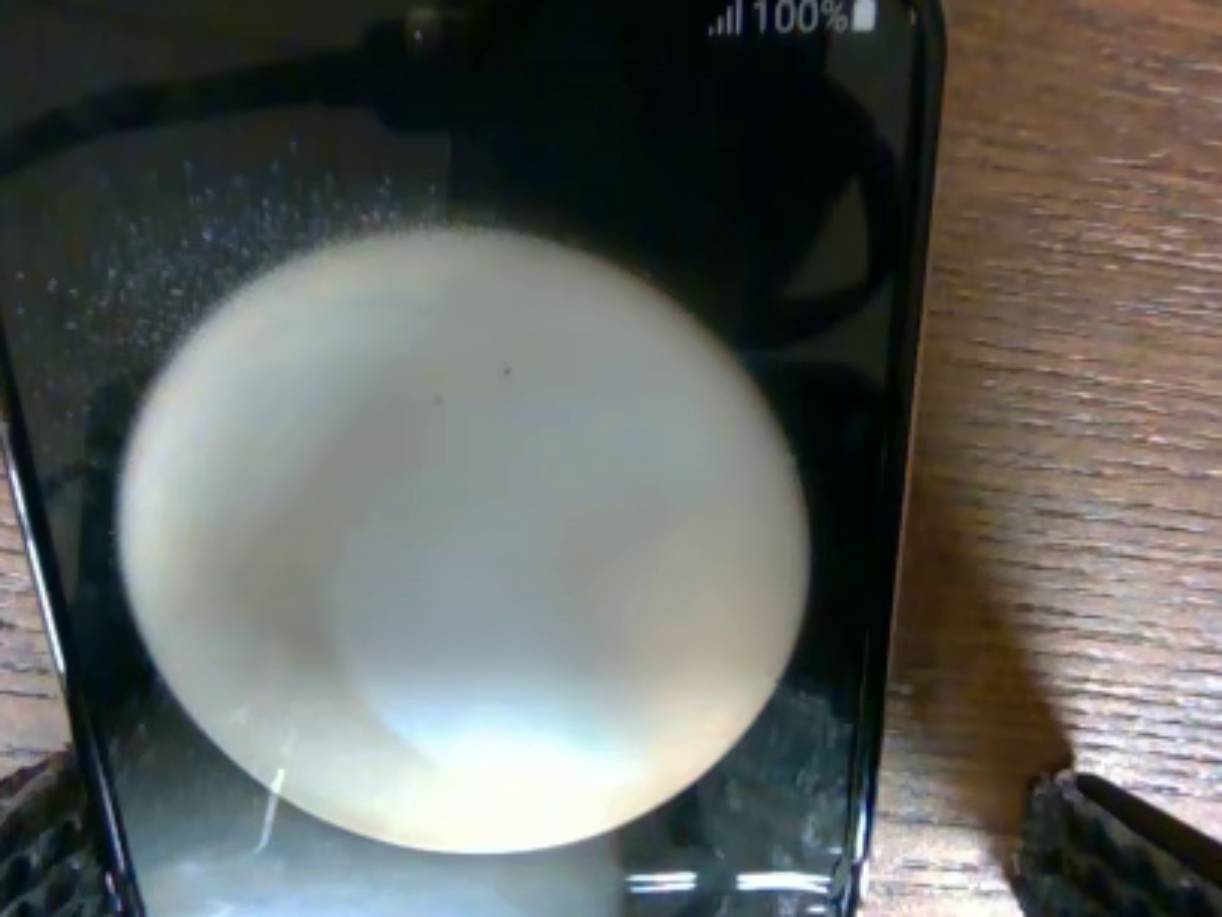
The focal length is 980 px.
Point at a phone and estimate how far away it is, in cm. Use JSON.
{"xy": [607, 119], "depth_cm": 7.2}
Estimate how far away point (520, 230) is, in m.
0.074
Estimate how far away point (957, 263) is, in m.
0.080
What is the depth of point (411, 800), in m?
0.087
